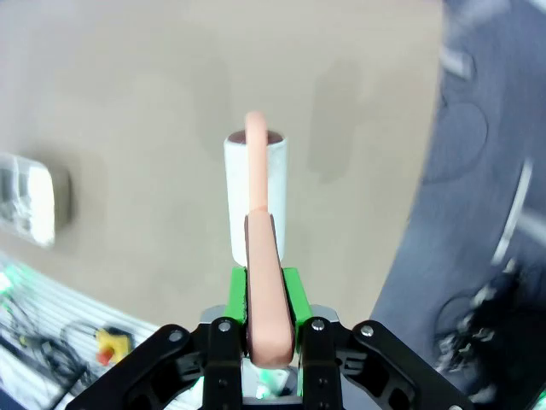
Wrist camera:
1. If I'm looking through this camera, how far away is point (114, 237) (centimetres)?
45 cm
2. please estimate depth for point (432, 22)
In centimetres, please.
33 cm
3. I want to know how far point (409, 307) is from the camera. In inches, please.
48 in
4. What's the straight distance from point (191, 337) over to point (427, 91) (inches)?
16 in
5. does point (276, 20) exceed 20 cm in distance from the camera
Yes
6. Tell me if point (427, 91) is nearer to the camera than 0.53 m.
Yes
